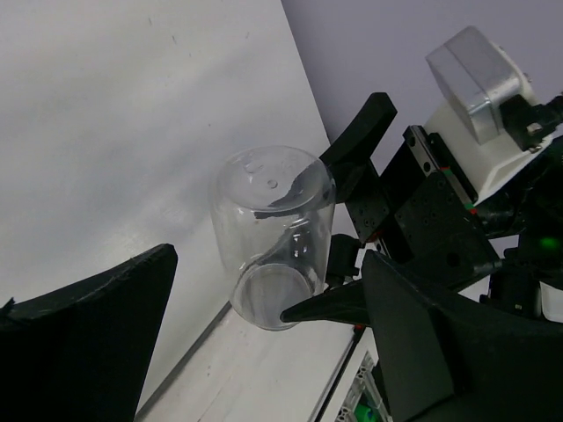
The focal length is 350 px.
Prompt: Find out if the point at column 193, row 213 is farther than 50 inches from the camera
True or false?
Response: false

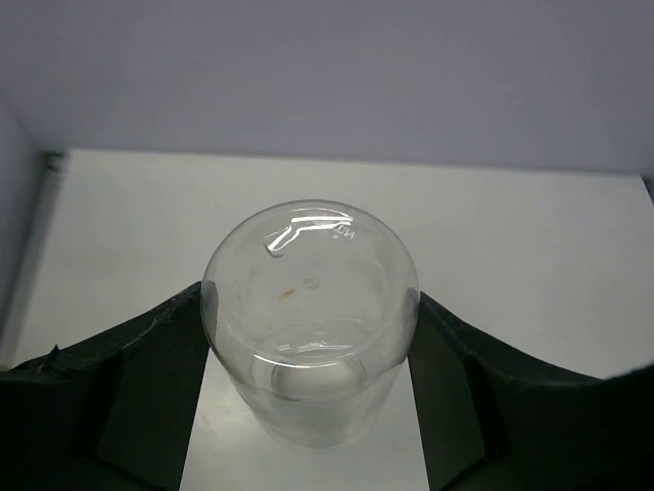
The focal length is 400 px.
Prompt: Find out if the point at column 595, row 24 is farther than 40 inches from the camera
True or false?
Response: false

